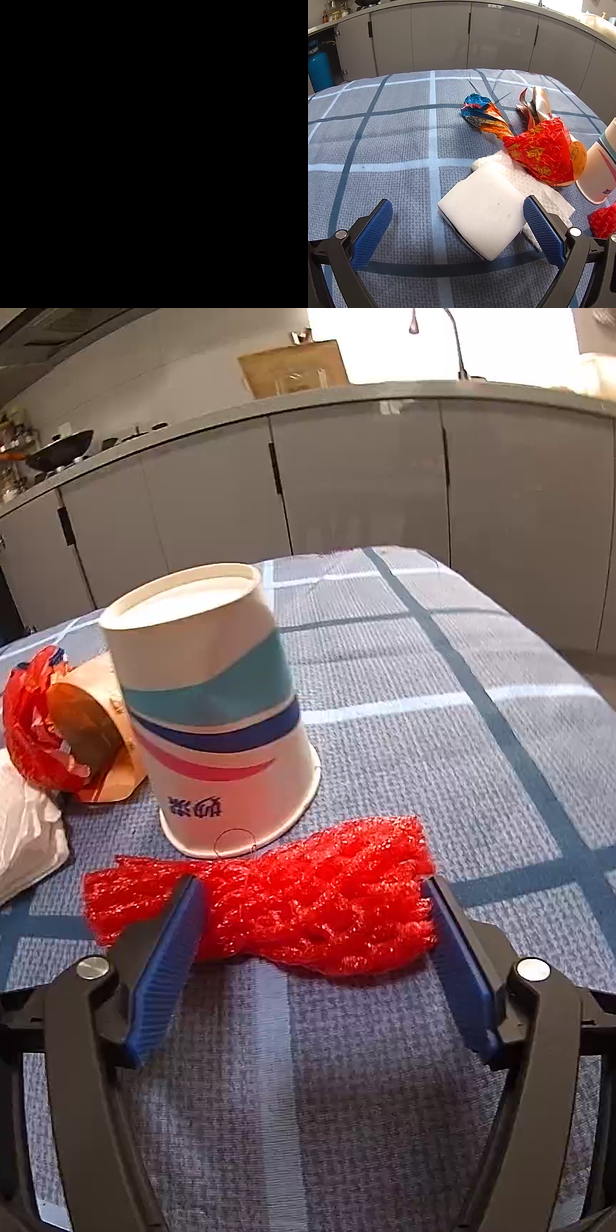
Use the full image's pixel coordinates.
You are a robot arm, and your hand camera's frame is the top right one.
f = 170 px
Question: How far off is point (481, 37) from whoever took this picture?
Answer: 88.7 cm.

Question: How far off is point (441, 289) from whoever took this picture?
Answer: 9.2 cm.

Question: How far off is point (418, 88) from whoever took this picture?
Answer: 27.9 cm.

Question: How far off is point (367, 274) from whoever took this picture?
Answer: 9.2 cm.

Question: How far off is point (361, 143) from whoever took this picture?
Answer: 18.6 cm.

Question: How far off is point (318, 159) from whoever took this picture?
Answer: 16.2 cm.

